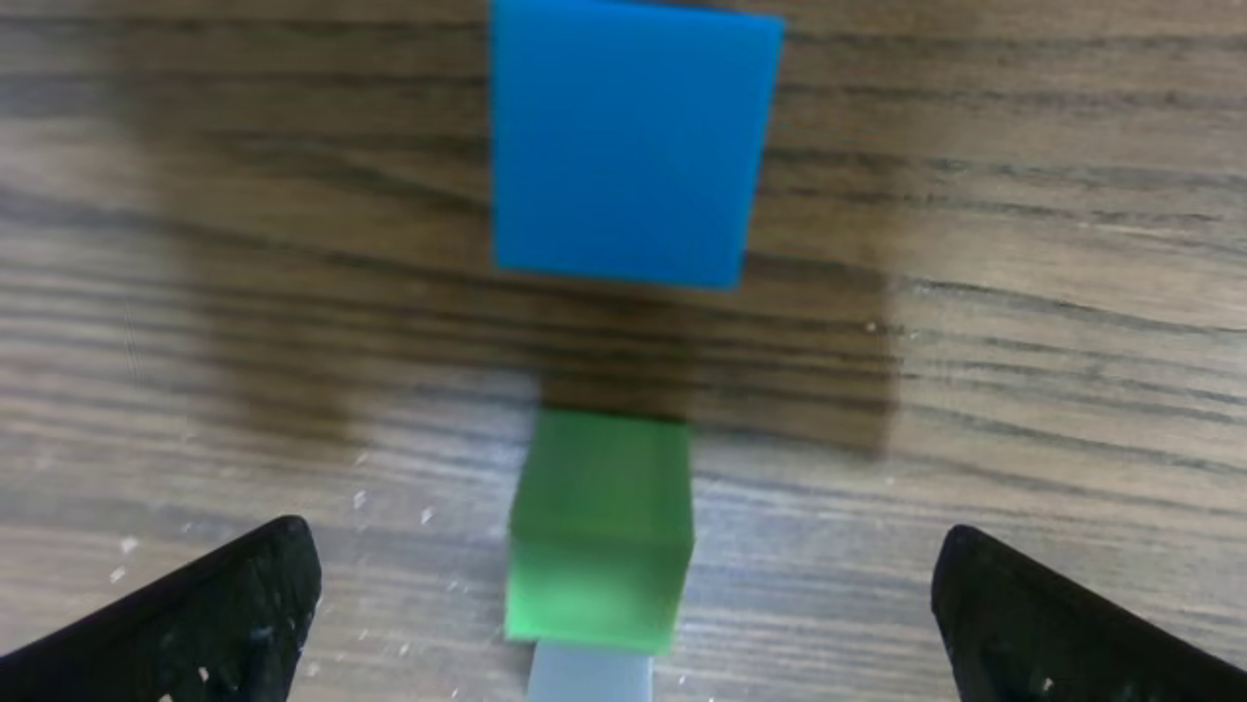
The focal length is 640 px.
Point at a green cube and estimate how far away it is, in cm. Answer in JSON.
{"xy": [599, 527], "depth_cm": 8.7}
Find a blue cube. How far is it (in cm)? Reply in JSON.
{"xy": [634, 135], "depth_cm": 6.1}
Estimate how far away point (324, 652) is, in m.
0.145
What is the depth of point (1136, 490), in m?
0.112
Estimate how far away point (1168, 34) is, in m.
0.078
